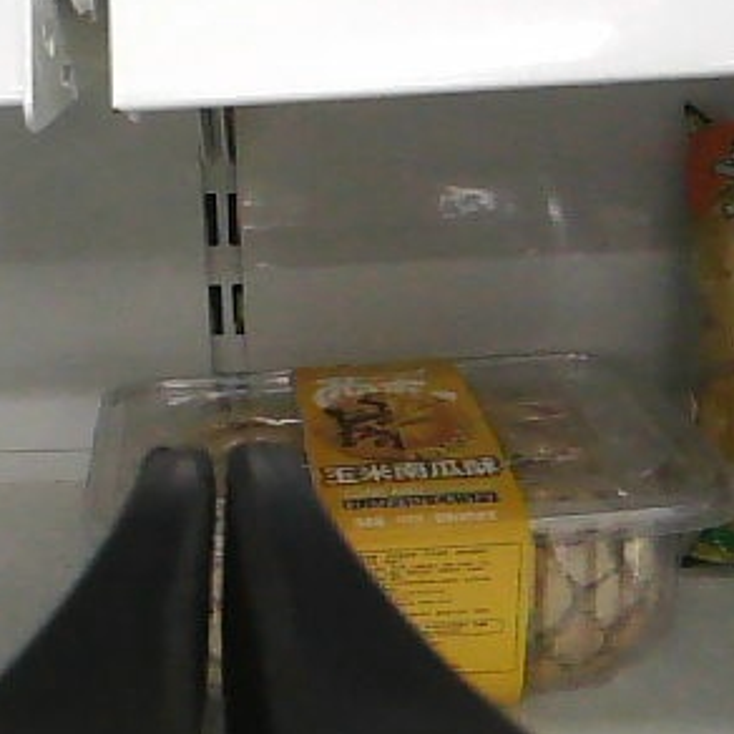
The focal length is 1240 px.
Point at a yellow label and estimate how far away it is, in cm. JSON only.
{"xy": [413, 481], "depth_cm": 45.3}
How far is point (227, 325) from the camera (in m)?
0.646
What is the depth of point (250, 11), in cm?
23.0
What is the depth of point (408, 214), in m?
0.621
